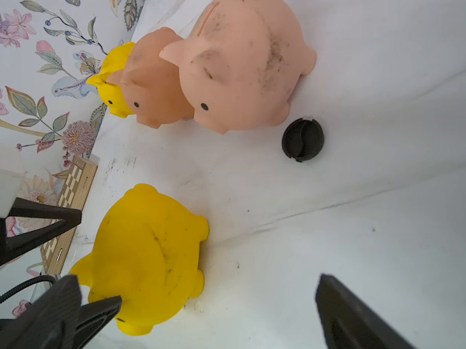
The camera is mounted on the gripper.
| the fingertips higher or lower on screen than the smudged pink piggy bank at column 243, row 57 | Lower. |
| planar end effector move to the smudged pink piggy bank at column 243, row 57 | 3 centimeters right; 6 centimeters up. |
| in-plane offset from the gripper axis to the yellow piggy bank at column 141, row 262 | 4 centimeters left; 7 centimeters down. |
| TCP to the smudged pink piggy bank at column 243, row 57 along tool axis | 13 centimeters. |
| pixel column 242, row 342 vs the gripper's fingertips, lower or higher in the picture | Lower. |
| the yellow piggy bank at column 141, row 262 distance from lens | 20 centimeters. |
